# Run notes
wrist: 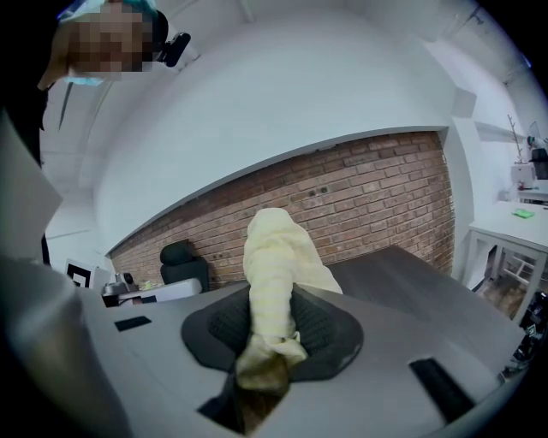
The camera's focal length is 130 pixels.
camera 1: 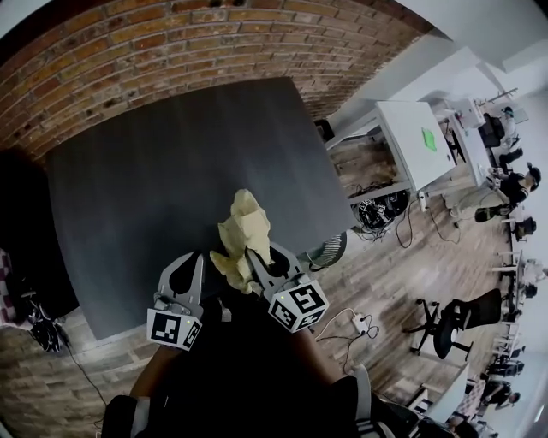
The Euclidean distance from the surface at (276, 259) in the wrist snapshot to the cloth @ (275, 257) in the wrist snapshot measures 2 millimetres.
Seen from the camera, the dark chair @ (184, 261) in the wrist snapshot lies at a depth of 846 millimetres.
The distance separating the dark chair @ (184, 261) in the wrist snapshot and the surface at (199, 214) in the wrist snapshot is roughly 389 millimetres.
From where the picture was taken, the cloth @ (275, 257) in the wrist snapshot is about 105 millimetres away.
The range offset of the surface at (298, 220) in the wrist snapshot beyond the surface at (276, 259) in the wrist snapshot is 634 millimetres.
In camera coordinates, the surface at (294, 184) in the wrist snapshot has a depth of 717 millimetres.
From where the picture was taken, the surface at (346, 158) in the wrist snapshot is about 635 millimetres away.
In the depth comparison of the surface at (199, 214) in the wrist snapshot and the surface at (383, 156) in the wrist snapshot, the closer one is the surface at (383, 156) in the wrist snapshot.
